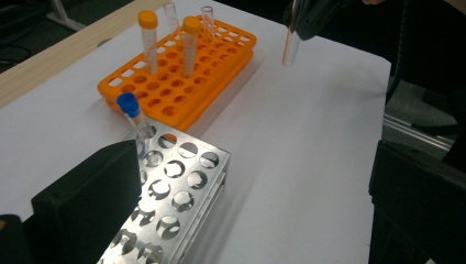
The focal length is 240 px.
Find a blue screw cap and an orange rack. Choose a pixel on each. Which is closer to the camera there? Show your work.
Blue screw cap: at (126, 101), depth ≈ 19.7 cm
Orange rack: at (175, 97), depth ≈ 30.7 cm
Compare the depths: 19.7 < 30.7
Answer: blue screw cap
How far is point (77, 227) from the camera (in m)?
0.06
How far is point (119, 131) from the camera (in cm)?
32.4
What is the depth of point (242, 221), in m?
0.27
